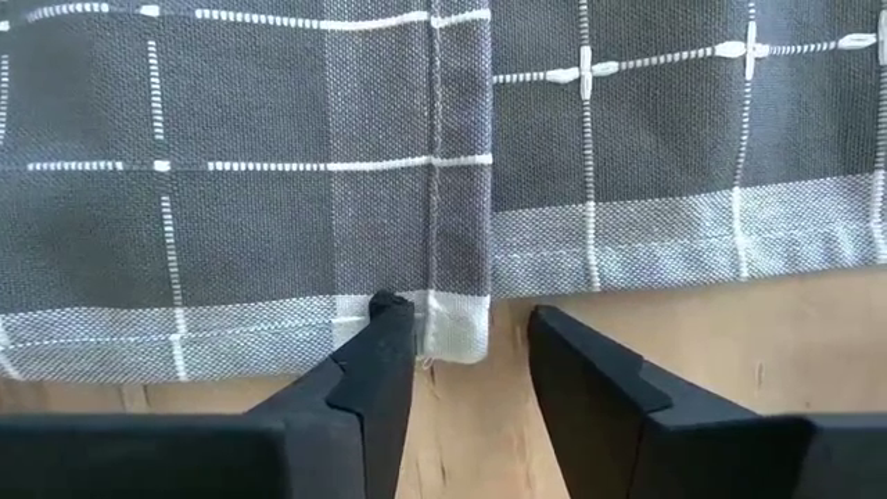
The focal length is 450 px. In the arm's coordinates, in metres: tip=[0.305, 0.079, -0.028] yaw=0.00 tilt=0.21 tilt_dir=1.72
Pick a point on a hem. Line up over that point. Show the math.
Hem: at (460, 326)
Spot straight below the gripper: (486, 327)
Gap right in the picture: about -0.006 m
Gap up in the picture: about 0.001 m
Picture right, in the arm's axes = (cos(yaw), sin(yaw)) = (cos(0.00), sin(0.00)) = (1.000, 0.000)
Picture up, in the arm's axes = (-sin(yaw), cos(yaw)) = (0.000, 1.000)
Move = gap right * picture right + gap up * picture up = -0.006 * (1.000, 0.000) + 0.001 * (0.000, 1.000) = (-0.006, 0.001) m
Goal = tip + move = (0.305, 0.079) + (-0.006, 0.001) = (0.299, 0.080) m
Distance to move = sqrt((-0.006)^2 + 0.001^2) = 0.006 m
Lined up already (within 0.02 m)? 0.006 < 0.02, so yes
